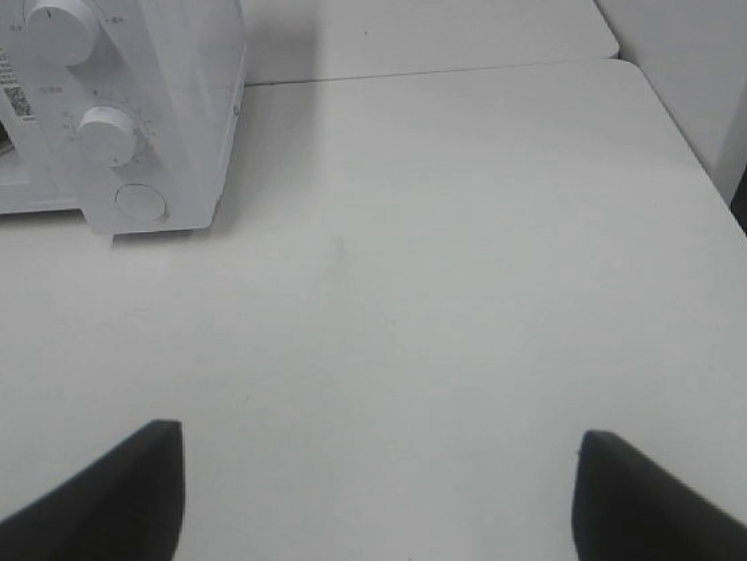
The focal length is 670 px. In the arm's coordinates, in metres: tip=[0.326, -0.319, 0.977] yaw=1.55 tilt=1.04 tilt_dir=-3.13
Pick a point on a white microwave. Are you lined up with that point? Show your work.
White microwave: pixel (179, 69)
Where the gripper would land if it went straight down: below the picture
Offset right in the picture ≈ -0.148 m
Offset up in the picture ≈ 0.372 m
Picture right, in the arm's axes = (cos(yaw), sin(yaw)) = (cos(1.55), sin(1.55)) = (0.021, 1.000)
Picture up, in the arm's axes = (-sin(yaw), cos(yaw)) = (-1.000, 0.021)
Move = offset right × picture right + offset up × picture up = -0.148 × (0.021, 1.000) + 0.372 × (-1.000, 0.021) = (-0.375, -0.140) m
Goal = tip + move = (0.326, -0.319) + (-0.375, -0.140) = (-0.049, -0.459) m
Distance to move = √((-0.375)² + (-0.140)²) = 0.400 m
Lined up (within 0.02 m)? 0.400 ≥ 0.02, so no
